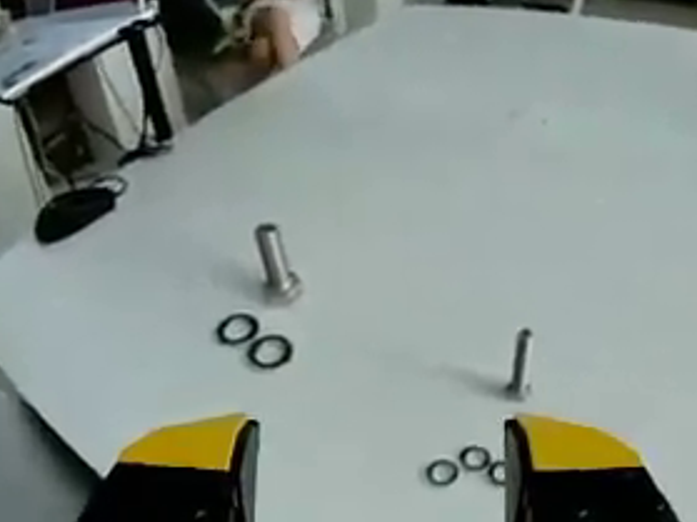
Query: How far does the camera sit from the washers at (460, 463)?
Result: It's about 29.2 centimeters away.
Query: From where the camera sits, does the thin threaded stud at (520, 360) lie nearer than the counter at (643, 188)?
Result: yes
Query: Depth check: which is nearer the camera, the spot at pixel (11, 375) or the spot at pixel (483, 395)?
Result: The spot at pixel (483, 395) is the nearer one.
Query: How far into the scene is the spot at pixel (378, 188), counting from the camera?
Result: That's 54.0 centimeters.
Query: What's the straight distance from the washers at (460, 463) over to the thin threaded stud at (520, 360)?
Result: Around 7.0 centimeters.
